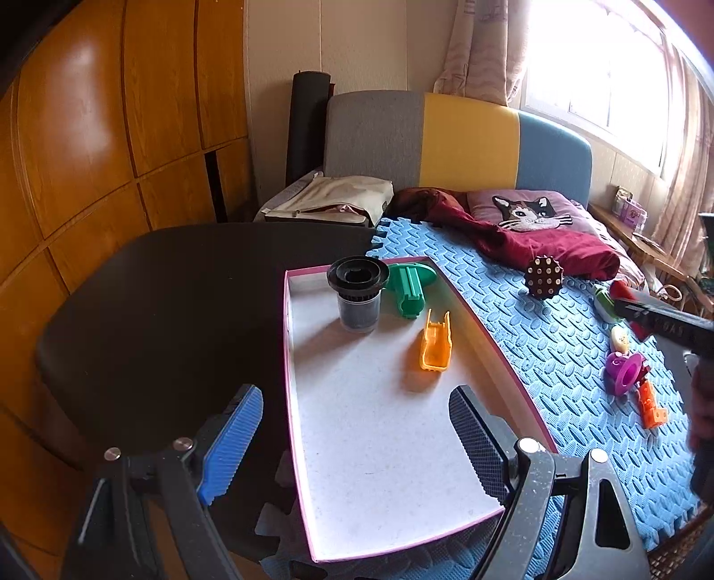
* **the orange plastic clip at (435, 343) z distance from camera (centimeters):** 25.2
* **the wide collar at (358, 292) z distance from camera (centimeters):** 24.4
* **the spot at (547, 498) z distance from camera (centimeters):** 4.4
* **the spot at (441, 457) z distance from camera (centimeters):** 18.2
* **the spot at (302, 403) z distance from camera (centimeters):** 22.1
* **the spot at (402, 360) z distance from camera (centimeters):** 25.6
